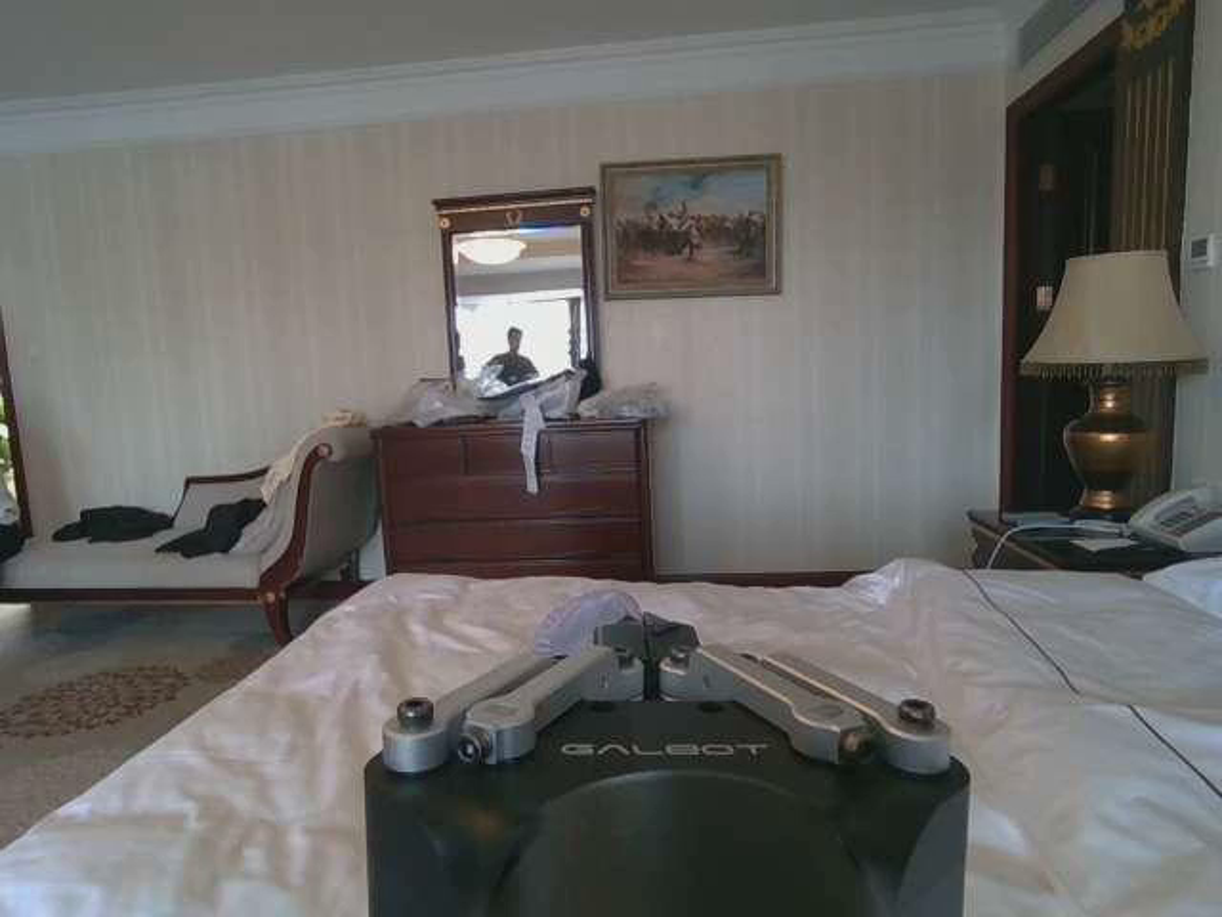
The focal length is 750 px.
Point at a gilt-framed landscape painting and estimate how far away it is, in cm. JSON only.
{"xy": [690, 224], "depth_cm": 340.9}
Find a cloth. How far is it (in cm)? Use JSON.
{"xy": [104, 524], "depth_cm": 364.5}
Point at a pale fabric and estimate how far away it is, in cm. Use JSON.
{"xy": [235, 816], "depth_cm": 80.0}
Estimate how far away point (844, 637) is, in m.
1.31
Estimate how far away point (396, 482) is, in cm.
320.7
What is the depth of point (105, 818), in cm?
80.5
